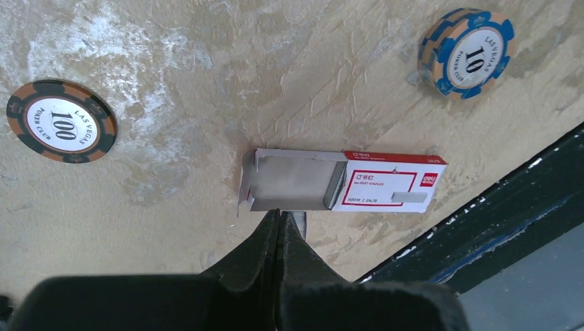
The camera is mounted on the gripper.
* **depth of the spot at pixel (465,203) (millimeters):** 228
* **the spot at pixel (485,87) distance from viewpoint (millimeters):** 146
* **sensor-to-spot at pixel (540,281) distance (millimeters):** 316
* **3D dist the spot at pixel (210,81) to the spot at pixel (465,203) (millimeters):** 205
* **estimated depth of the spot at pixel (324,46) (millimeters):** 136
* **the spot at pixel (342,216) depth estimate (millimeters):** 205
* **depth at the spot at pixel (210,81) (millimeters):** 135
* **range the spot at pixel (342,216) to the spot at pixel (540,281) (millimeters):** 272
